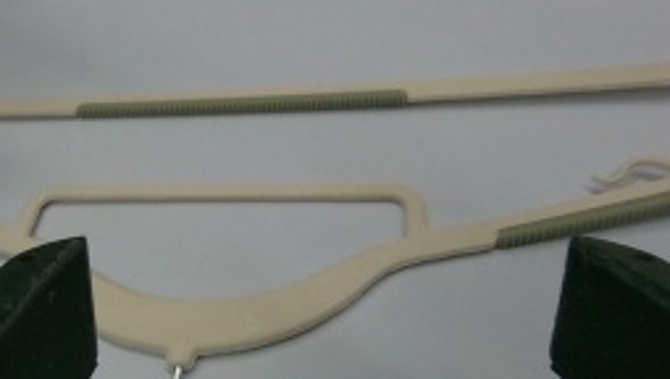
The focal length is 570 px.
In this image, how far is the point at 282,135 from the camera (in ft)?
0.786

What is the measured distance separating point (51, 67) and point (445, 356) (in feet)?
0.782

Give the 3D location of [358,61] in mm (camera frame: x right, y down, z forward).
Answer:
(10, -58, 271)

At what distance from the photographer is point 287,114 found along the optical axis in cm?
24.8

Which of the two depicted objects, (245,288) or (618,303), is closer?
(618,303)

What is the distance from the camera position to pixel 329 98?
0.246m

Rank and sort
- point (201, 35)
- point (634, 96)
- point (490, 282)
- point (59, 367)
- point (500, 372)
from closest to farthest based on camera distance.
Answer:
point (59, 367) < point (500, 372) < point (490, 282) < point (634, 96) < point (201, 35)

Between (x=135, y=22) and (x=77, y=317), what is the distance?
0.845 ft

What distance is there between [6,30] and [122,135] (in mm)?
131

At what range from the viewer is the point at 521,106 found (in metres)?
0.244

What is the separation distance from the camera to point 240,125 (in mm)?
245

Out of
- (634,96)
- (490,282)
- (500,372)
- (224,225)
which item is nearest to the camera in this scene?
(500,372)

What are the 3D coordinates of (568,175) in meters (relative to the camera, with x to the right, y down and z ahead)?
(0.084, -0.005, 0.217)

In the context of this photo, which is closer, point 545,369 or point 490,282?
point 545,369

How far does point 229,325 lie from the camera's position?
17.5cm

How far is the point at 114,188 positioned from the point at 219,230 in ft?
0.166

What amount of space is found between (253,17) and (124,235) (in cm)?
14.9

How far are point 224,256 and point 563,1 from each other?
21.0cm

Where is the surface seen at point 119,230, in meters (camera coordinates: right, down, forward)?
(-0.082, 0.015, 0.208)

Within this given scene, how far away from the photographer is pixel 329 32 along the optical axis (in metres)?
0.289

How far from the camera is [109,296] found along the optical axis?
184 millimetres

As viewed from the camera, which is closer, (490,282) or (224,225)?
(490,282)

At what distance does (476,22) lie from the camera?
0.942 ft
